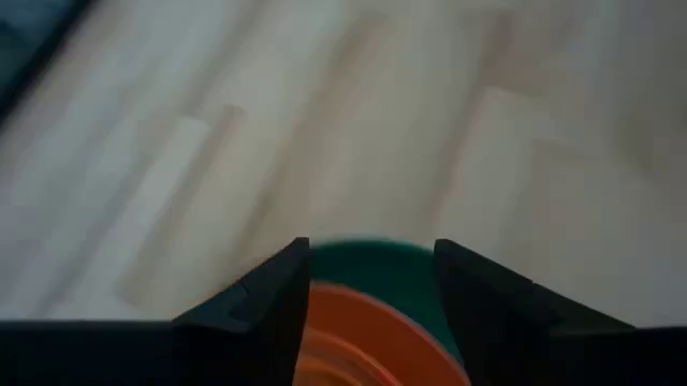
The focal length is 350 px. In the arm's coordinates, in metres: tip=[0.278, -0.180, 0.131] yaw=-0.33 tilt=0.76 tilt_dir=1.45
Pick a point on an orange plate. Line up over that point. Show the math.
Orange plate: at (365, 343)
Spot straight below the gripper: (399, 299)
Offset right in the image ≈ -0.024 m
Offset up in the image ≈ -0.026 m
Image right, in the arm's axes = (cos(yaw), sin(yaw)) = (cos(-0.33), sin(-0.33)) = (0.946, -0.324)
Image up, in the arm's axes = (-sin(yaw), cos(yaw)) = (0.324, 0.946)
Move = offset right × image right + offset up × image up = -0.024 × (0.946, -0.324) + (-0.026) × (0.324, 0.946) = (-0.031, -0.017) m
Goal = tip + move = (0.278, -0.180) + (-0.031, -0.017) = (0.247, -0.197) m
Distance to move = √((-0.031)² + (-0.017)²) = 0.035 m
Already lined up (within 0.02 m)? 0.035 ≥ 0.02, so no
